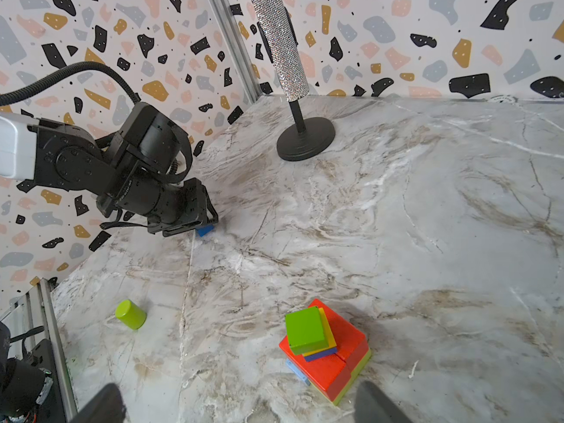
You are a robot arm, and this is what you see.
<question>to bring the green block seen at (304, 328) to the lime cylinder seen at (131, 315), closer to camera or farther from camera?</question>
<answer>Farther.</answer>
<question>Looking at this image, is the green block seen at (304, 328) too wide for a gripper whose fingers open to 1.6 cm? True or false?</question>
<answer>True.</answer>
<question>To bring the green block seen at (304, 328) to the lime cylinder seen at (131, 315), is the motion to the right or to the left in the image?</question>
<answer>Left.</answer>
